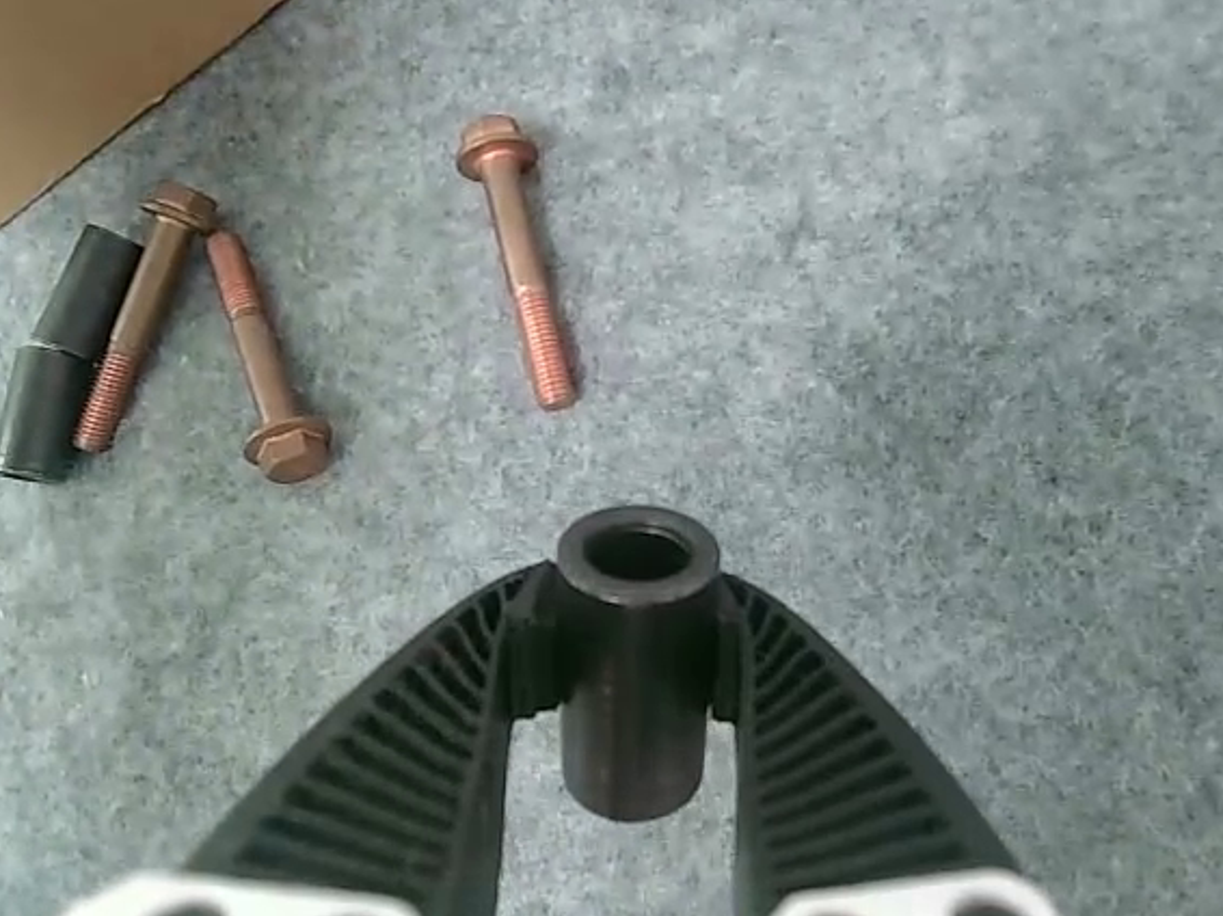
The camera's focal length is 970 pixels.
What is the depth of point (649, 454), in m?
0.230
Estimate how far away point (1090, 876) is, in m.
0.190
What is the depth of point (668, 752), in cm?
12.5
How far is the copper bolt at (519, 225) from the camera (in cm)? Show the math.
Actual size ~ 7.2 cm
Edge pixels: (483, 116), (576, 393)
Size in the image = sqrt((576 - 483)**2 + (393 - 116)**2) = 292 px
Depth = focal length * actual size / size in the image = 970 * 7.2 / 292 = 23.9 cm
